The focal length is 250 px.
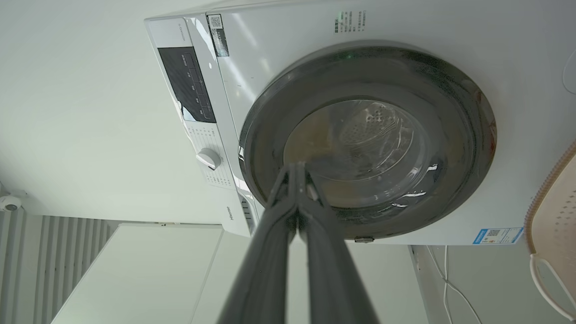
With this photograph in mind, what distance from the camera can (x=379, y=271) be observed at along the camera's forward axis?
1.361 m

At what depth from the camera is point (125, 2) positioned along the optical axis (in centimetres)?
89.6

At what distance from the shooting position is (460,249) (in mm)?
1016

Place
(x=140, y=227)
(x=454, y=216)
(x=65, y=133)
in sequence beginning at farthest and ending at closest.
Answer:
(x=140, y=227), (x=65, y=133), (x=454, y=216)

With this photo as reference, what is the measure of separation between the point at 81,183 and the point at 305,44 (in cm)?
175.2

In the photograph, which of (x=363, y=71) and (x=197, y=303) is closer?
(x=363, y=71)

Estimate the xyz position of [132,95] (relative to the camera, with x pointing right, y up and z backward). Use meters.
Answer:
(-0.710, 0.305, -1.125)

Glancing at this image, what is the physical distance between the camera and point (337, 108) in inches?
19.42

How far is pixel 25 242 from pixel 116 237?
75.7cm

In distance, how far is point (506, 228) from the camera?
611 mm

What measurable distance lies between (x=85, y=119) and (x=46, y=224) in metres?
1.155

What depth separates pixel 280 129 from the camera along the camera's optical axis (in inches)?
18.36

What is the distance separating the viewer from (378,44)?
0.349 metres

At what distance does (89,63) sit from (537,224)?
1567 millimetres

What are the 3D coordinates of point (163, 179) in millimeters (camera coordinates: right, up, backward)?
(-713, -100, -1431)

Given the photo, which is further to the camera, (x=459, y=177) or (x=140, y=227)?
(x=140, y=227)

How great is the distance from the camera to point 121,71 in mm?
1061

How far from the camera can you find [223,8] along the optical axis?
0.385 m

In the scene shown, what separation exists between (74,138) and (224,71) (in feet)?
4.423

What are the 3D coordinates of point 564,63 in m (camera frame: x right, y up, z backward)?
(0.448, 0.160, -0.365)

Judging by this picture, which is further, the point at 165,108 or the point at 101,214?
the point at 101,214

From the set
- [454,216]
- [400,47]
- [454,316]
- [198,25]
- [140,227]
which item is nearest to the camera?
[400,47]

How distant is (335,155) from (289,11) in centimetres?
31.5
